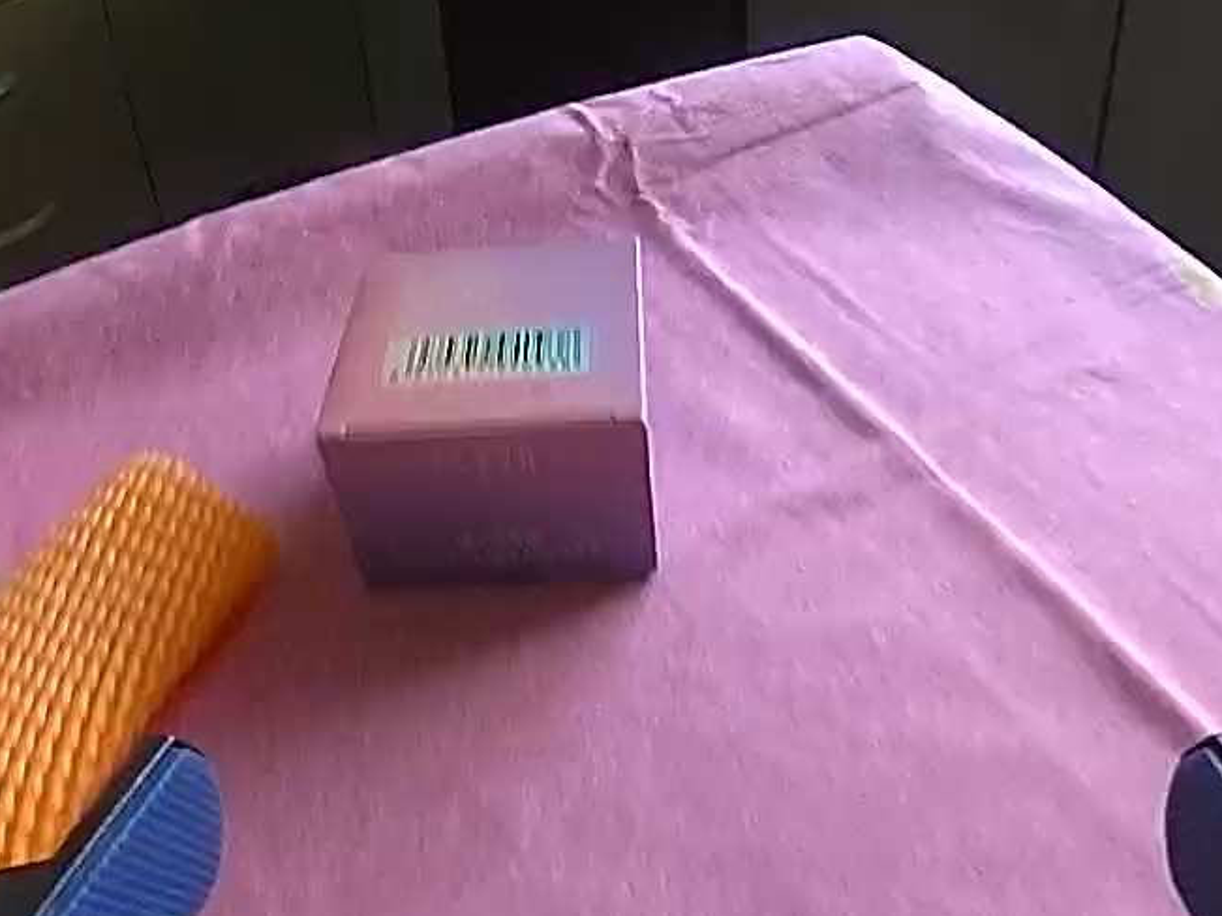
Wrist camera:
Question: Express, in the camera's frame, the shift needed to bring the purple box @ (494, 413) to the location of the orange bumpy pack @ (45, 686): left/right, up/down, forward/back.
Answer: Left by 4.1 inches, then down by 2.5 inches, then back by 0.9 inches

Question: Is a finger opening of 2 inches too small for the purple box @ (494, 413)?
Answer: Yes

